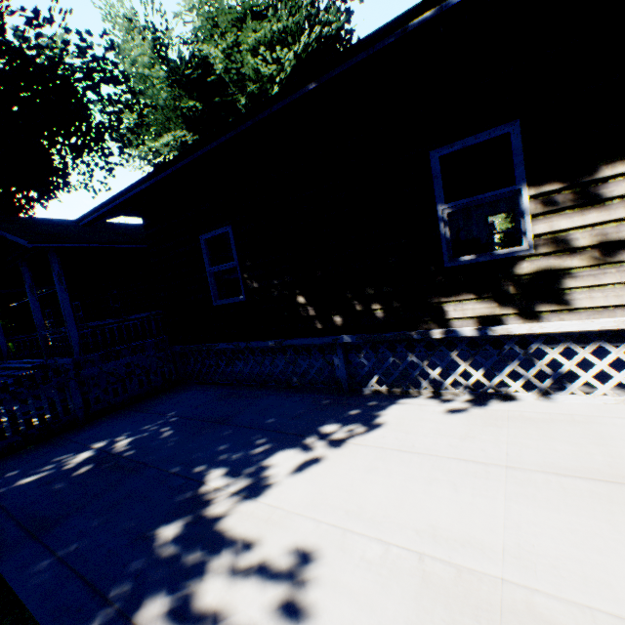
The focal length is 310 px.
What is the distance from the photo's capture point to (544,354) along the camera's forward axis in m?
5.88

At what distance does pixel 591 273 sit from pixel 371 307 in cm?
275

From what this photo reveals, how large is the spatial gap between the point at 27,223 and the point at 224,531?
45.0ft

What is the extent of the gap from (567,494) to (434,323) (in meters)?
2.50

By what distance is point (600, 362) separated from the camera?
3.78 m

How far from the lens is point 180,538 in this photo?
9.30 ft

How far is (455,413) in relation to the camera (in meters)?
4.22

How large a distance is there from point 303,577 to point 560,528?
1895mm

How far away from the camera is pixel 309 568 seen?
90.8 inches

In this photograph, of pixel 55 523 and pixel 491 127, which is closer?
pixel 55 523

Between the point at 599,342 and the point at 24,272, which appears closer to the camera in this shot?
the point at 599,342

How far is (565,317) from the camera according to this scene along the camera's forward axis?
3816mm

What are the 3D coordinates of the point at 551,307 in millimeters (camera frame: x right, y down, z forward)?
(2961, -67, 3875)

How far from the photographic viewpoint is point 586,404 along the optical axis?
3.86m

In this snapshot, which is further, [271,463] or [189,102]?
[189,102]

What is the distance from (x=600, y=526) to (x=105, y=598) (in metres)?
3.67

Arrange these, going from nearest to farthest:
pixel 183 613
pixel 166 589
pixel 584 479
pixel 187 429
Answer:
pixel 183 613, pixel 166 589, pixel 584 479, pixel 187 429

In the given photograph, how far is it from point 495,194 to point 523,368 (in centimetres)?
310

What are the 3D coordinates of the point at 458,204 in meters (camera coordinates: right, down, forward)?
(1.97, -1.46, 4.22)

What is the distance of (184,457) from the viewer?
14.3 feet

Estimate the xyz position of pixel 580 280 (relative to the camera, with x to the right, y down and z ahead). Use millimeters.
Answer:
(3160, -374, 3684)

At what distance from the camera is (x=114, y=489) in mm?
3840

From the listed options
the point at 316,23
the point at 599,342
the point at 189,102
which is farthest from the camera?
the point at 189,102
